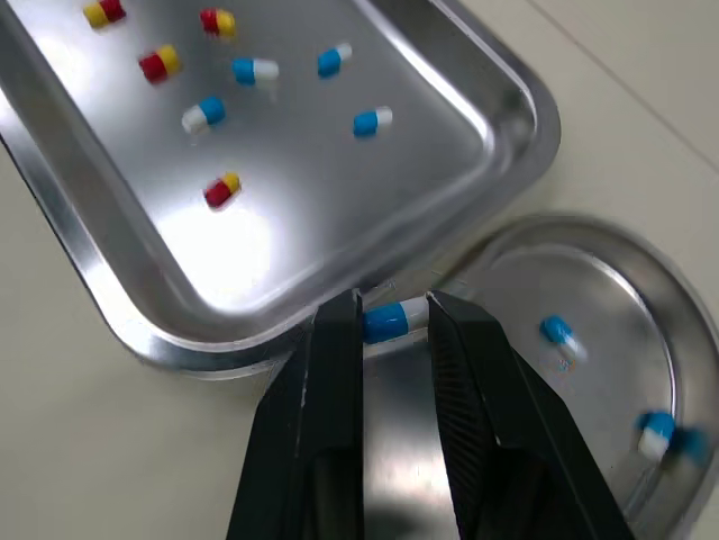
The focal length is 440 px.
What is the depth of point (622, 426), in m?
0.176
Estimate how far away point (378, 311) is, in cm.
9.9
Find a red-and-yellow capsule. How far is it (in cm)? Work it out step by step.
Position in the image: (218, 21)
Opposite edges: (202, 22), (235, 22)
Size in the image = 235 - 202 = 33 px
True size ~ 1.8 cm
Depth = focal length * true size / size in the image = 440 * 1.8 / 33 = 24.0 cm
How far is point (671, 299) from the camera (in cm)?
18.0
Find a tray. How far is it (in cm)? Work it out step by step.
Position in the image: (206, 291)
Opposite edges: (32, 188), (521, 188)
Size in the image = 521 - 32 = 489 px
True size ~ 19.9 cm
Depth = focal length * true size / size in the image = 440 * 19.9 / 489 = 17.9 cm
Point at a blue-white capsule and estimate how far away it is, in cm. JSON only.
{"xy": [367, 123], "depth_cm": 21.9}
